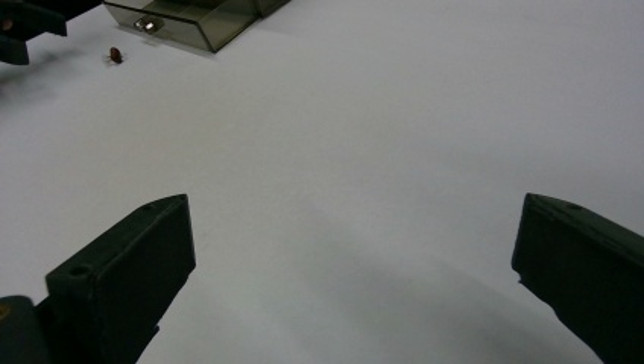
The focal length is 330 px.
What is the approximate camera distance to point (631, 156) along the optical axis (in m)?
0.149

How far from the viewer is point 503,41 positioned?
0.749 feet

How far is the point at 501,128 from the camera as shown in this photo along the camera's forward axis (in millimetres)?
180

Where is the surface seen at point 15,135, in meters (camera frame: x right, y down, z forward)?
(-0.282, -0.043, 0.303)

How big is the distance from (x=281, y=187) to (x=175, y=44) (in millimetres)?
251

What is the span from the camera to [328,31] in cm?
28.4

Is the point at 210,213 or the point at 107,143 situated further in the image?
the point at 107,143

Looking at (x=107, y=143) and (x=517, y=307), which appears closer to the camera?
(x=517, y=307)

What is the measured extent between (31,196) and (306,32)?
0.249m

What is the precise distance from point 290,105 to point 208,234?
0.103 meters

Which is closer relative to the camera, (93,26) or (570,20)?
(570,20)

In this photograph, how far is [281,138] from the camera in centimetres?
21.0

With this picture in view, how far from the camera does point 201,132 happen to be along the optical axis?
0.763ft

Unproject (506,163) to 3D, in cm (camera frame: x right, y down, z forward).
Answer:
(9.3, -0.9, 16.5)

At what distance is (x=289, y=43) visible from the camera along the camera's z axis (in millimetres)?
286

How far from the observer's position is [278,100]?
0.235m

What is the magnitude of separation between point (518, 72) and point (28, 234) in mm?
327
